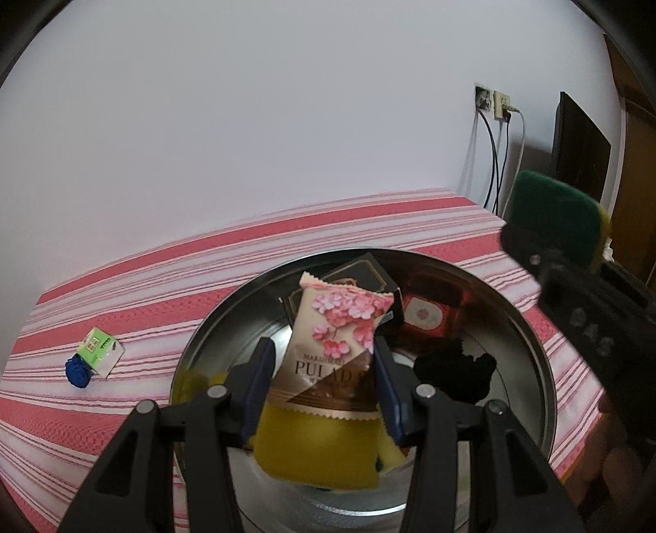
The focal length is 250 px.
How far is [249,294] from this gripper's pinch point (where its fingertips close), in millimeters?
105

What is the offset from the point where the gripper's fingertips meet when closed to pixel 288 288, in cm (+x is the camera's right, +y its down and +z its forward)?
(-3.1, -2.4, 10.1)

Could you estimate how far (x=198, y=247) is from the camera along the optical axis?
398 mm

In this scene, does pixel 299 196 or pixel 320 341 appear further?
pixel 299 196

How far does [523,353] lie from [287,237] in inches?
14.02

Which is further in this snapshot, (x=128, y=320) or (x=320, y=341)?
(x=128, y=320)

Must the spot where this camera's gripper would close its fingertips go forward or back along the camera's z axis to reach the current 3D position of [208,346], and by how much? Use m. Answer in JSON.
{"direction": "forward", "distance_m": 0.049}

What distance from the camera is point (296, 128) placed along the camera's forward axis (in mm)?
389

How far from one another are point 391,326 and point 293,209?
0.34m

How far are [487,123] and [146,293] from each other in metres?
0.75

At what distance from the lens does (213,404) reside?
7.0cm

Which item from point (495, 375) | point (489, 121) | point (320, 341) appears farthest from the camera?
point (489, 121)

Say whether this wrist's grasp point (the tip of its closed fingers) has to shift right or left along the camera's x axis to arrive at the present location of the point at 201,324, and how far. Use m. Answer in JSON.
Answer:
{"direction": "left", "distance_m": 0.092}

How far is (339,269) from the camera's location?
22.2 cm

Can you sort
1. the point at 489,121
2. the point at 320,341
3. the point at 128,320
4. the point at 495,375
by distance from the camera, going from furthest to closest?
the point at 489,121 > the point at 128,320 > the point at 495,375 > the point at 320,341

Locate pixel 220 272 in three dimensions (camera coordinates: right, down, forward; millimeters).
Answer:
(-143, -6, 337)

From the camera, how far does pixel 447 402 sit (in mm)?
70

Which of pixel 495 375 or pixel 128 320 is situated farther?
pixel 128 320

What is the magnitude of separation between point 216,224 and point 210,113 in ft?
0.70

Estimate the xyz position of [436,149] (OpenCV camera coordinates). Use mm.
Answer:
(248, -276, 452)

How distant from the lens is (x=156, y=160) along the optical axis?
13.37 inches

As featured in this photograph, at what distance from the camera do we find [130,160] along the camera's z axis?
0.32m

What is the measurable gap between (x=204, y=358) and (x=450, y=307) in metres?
0.22

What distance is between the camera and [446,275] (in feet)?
0.73

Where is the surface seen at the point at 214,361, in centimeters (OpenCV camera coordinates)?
(-8.8, 7.0, 18.5)

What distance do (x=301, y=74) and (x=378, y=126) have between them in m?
0.18

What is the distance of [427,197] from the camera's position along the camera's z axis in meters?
0.50
